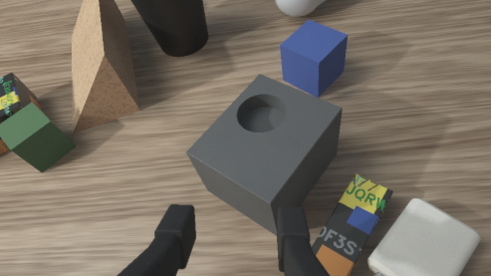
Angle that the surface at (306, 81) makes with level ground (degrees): 90
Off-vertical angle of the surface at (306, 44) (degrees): 90
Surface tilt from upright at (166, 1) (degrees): 7
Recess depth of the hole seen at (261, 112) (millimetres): 11
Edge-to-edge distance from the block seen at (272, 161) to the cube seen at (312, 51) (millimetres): 37
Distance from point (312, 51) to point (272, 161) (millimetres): 100
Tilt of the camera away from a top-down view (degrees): 38
